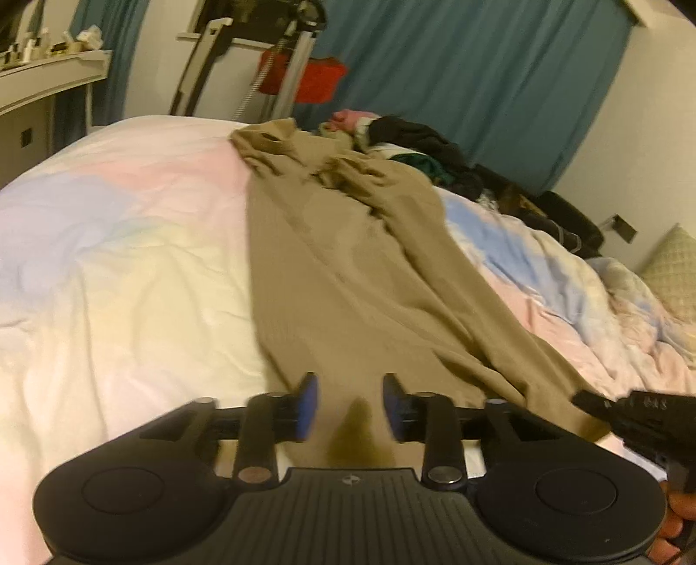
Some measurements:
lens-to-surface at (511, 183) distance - 1.50 m.
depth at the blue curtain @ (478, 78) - 1.33 m.
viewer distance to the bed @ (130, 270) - 0.24 m.
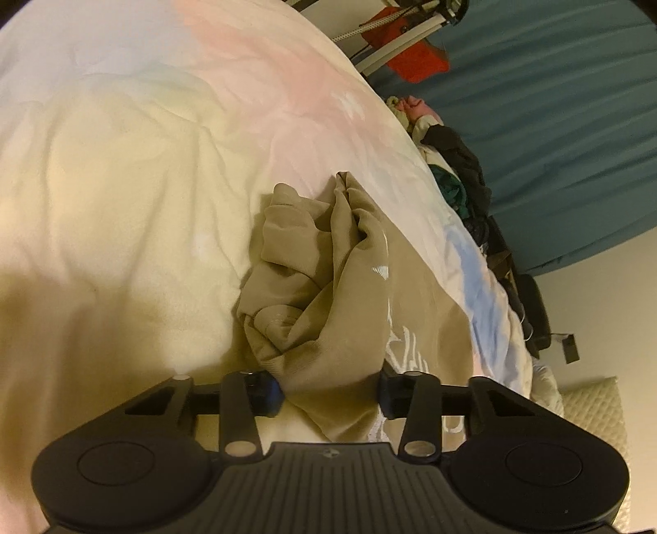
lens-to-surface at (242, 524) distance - 0.04 m.
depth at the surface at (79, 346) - 0.09 m.
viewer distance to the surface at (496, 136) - 1.31 m.
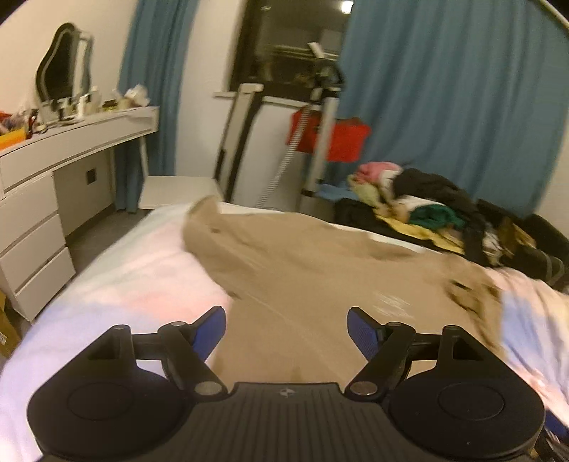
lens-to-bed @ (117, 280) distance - 0.29 m.
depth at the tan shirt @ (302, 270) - 0.39 m.
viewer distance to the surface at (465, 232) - 1.08 m.
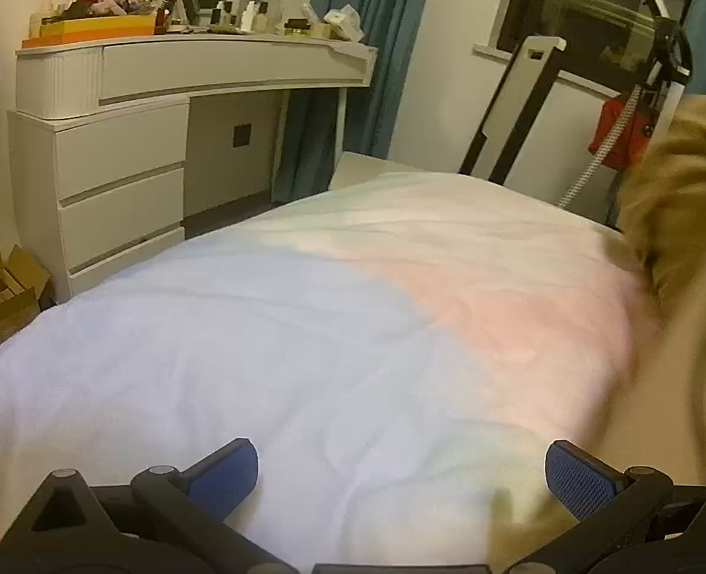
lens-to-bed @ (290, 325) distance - 0.29 m.
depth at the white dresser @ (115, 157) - 0.89 m.
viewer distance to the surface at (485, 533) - 0.18 m.
